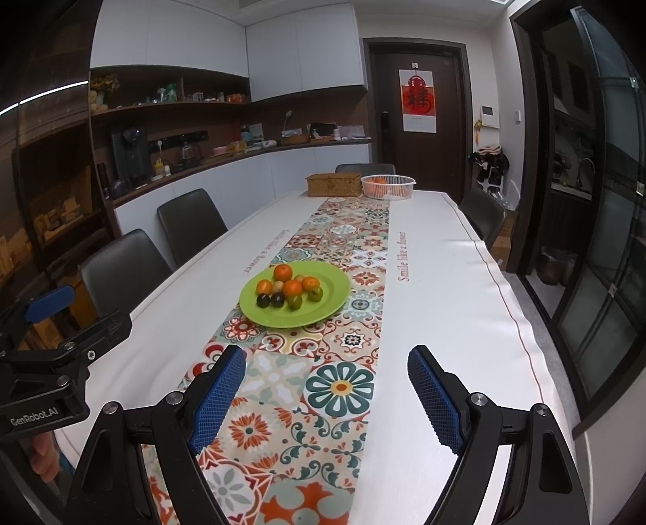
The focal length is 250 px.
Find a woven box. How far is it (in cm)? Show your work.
Pixel: (334, 184)
Edges: (307, 185), (361, 184)
Apparent size = √((361 - 307)² + (185 - 184)²) = 54 px
Actual size ≈ 25.7 cm
Distance from the camera = focal length · actual size / apparent size = 250 · 25.7 / 54 = 119.0 cm
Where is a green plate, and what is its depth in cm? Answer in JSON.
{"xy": [327, 301], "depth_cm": 45.6}
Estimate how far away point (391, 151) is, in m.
2.180
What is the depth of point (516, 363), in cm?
28.9
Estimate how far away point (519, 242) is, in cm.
156.9
